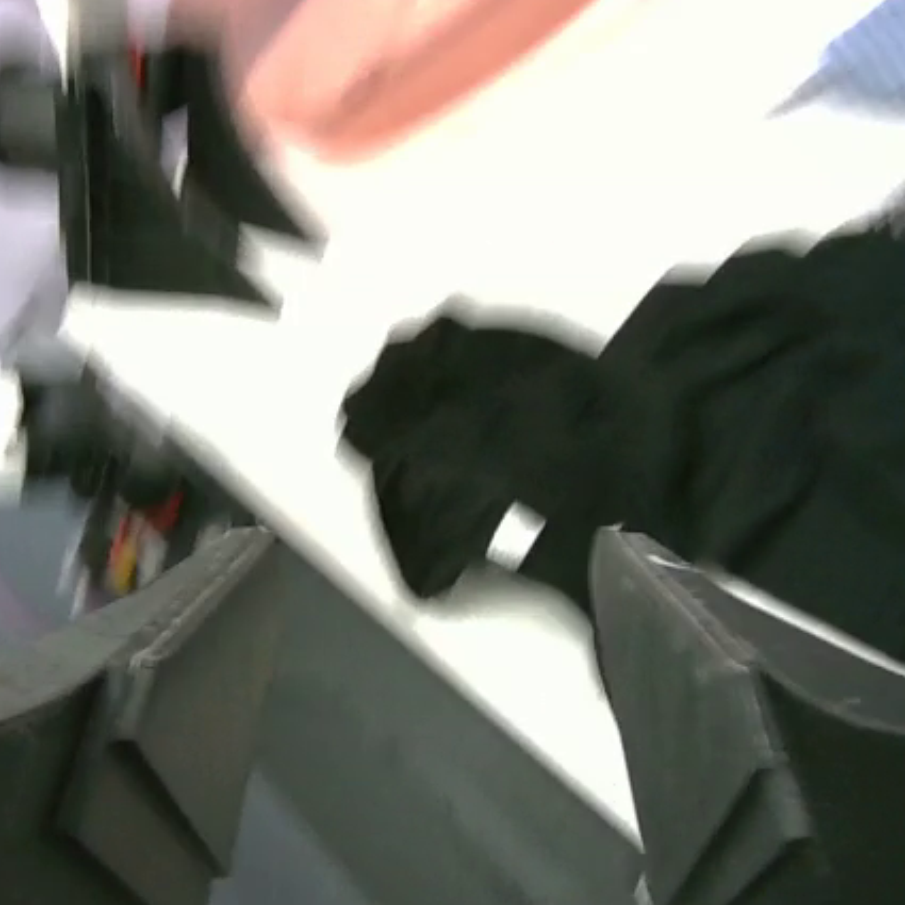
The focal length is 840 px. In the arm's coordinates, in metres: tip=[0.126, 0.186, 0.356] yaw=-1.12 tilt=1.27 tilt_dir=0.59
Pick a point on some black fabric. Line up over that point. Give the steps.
Black fabric: at (880, 437)
Going straight down, the gripper lands at: (698, 679)
Error right in the picture ≈ 0.108 m
Error up in the picture ≈ 0.110 m
Picture right, in the arm's axes = (cos(yaw), sin(yaw)) = (cos(-1.12), sin(-1.12)) = (0.436, -0.900)
Picture up, in the arm's axes = (-sin(yaw), cos(yaw)) = (0.900, 0.436)
Move = error right × picture right + error up × picture up = 0.108 × (0.436, -0.900) + 0.110 × (0.900, 0.436) = (0.146, -0.049) m
New position = tip + move = (0.126, 0.186) + (0.146, -0.049) = (0.272, 0.137) m
Distance to move = √(0.146² + (-0.049)²) = 0.154 m
Already lined up (within 0.02 m)? 0.154 ≥ 0.02, so no
